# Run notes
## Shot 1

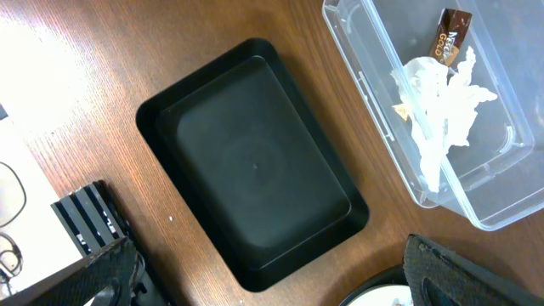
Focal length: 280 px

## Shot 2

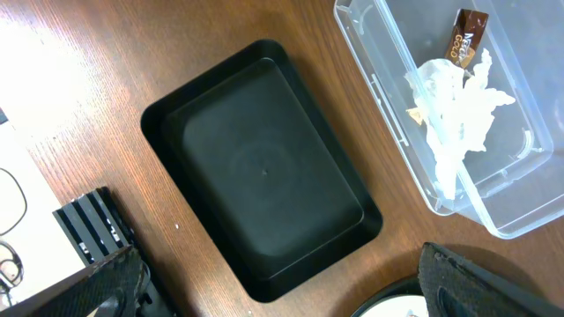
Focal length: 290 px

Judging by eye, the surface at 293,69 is 34.0 centimeters from the camera.
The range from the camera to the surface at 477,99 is 34.2 centimeters.
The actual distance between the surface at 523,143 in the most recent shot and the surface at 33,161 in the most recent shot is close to 64.0 centimeters.
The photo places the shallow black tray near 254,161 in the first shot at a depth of 36.9 centimeters.
